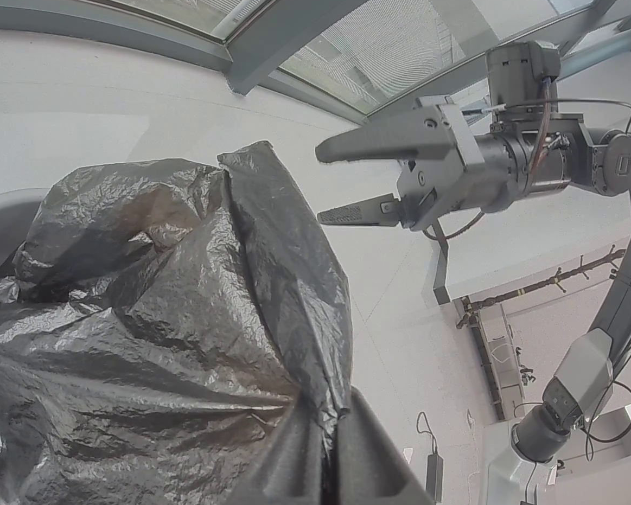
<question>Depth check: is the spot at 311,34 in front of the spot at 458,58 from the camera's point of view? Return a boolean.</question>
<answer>True</answer>
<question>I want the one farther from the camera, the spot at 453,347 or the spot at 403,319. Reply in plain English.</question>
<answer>Of the two, the spot at 453,347 and the spot at 403,319, the farther is the spot at 453,347.</answer>
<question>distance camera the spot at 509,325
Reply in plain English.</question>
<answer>Looking through the camera, the spot at 509,325 is about 2.91 meters away.</answer>
